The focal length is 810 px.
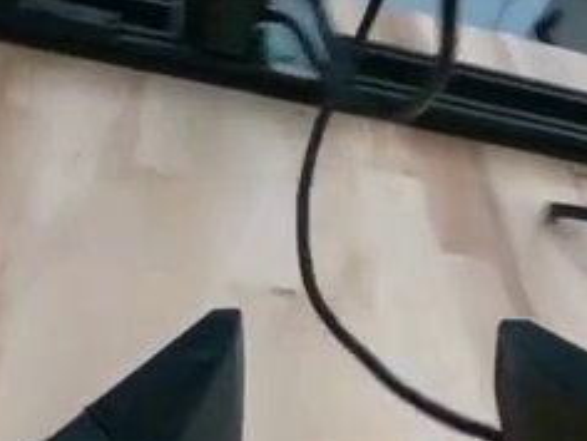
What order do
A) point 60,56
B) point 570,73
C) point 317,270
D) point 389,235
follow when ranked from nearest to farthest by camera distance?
point 317,270 → point 389,235 → point 60,56 → point 570,73

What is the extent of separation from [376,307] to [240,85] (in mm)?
187

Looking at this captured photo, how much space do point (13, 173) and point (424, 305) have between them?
0.222 meters

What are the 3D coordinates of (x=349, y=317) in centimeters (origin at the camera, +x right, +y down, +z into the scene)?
(2.8, 4.8, 40.2)

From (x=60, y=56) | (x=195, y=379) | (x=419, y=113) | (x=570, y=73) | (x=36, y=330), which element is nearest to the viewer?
(x=195, y=379)

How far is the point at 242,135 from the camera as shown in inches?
19.30

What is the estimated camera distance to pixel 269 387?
356mm

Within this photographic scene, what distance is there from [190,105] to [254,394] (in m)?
0.211

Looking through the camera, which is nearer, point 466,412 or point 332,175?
point 466,412

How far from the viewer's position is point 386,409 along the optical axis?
0.366 meters

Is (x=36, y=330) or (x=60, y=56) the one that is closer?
(x=36, y=330)

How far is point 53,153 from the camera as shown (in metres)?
0.428

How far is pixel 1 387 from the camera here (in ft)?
1.044

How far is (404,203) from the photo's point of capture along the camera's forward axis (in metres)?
0.486

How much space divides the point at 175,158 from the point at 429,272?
15.5cm

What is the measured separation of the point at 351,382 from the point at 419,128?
0.775ft

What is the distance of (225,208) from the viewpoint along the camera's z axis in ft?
1.430

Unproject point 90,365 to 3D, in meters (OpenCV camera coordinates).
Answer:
(-0.085, 0.060, 0.338)

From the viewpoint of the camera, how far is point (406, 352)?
39.5 cm

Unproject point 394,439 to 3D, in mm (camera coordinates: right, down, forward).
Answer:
(44, 96, 355)

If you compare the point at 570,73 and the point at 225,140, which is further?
the point at 570,73

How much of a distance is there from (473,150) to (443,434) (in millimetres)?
244

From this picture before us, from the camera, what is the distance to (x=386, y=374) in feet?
1.247
